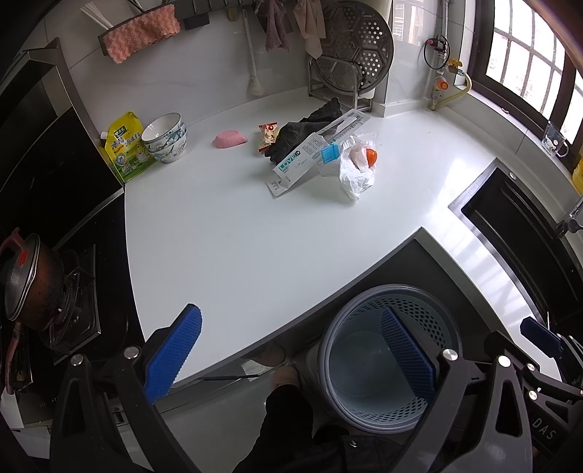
[INFO] the white counter at (237, 237) depth: 354 mm
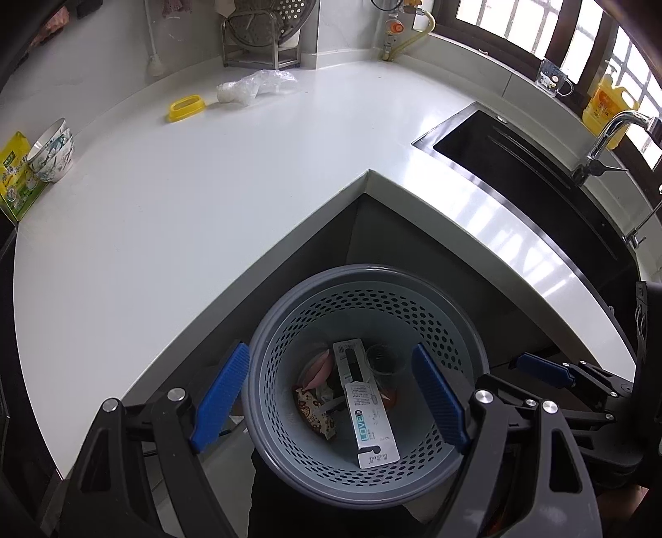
[INFO] the pink dish at (319, 366) depth: 439 mm
